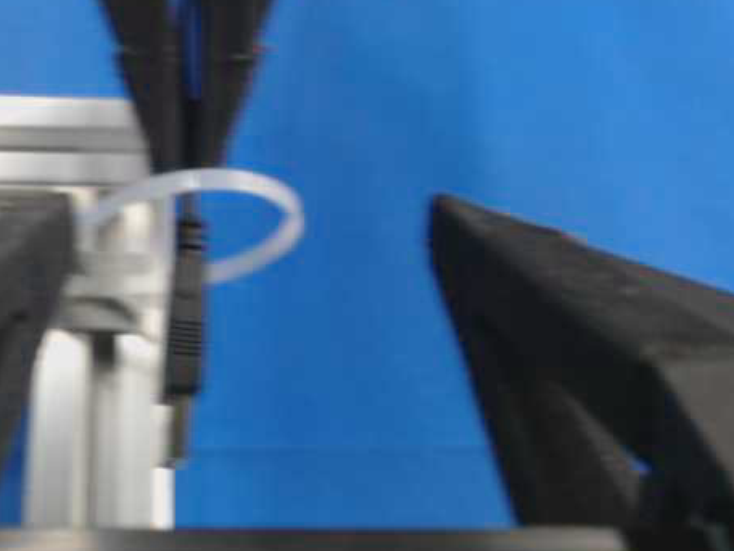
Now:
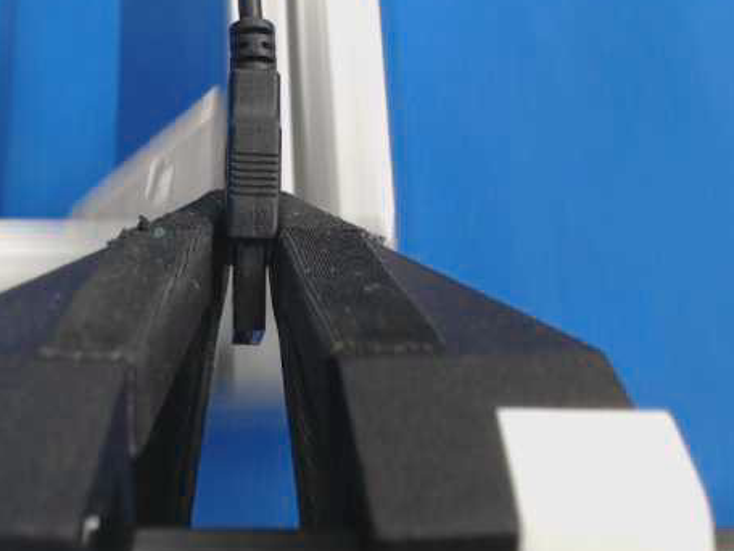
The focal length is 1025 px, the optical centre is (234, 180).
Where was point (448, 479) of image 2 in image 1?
out of view
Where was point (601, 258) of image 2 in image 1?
out of view
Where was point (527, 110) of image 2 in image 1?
out of view
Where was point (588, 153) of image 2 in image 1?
out of view
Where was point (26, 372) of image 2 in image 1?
on the gripper
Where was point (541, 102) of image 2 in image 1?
out of view
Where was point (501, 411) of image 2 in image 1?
out of view
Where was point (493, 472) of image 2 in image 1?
out of view
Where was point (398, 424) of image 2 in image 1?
on the gripper
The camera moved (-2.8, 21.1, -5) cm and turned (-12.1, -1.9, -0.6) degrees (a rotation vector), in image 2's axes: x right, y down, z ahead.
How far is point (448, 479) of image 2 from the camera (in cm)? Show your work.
Match in image 1: out of view, so can't triangulate
Depth by eye: about 6.4 cm
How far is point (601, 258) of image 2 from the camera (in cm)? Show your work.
Match in image 1: out of view, so can't triangulate
Depth by eye: about 21.5 cm
